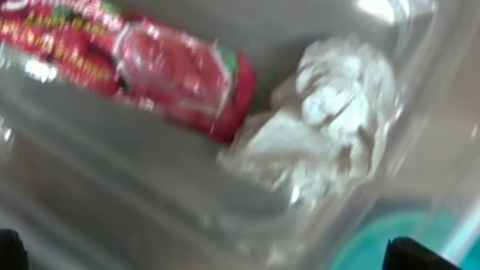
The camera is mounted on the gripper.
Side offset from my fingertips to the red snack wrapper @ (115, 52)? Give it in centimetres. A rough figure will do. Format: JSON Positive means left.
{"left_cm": 4}
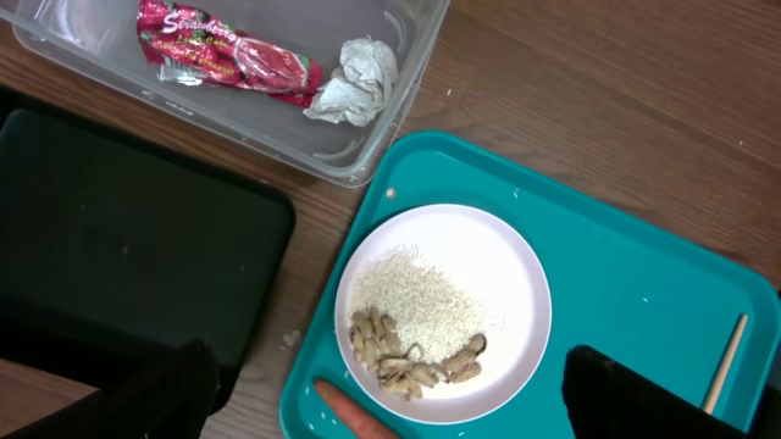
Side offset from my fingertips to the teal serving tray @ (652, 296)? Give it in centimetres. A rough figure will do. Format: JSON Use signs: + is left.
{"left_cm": -25}
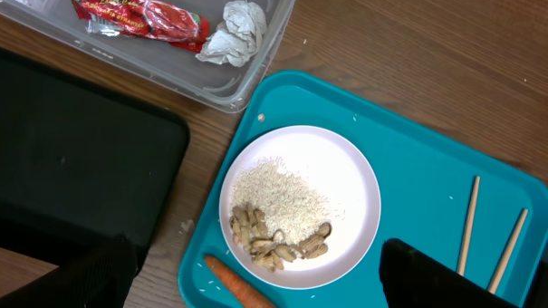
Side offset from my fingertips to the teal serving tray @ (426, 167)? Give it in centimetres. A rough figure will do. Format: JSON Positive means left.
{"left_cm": -21}
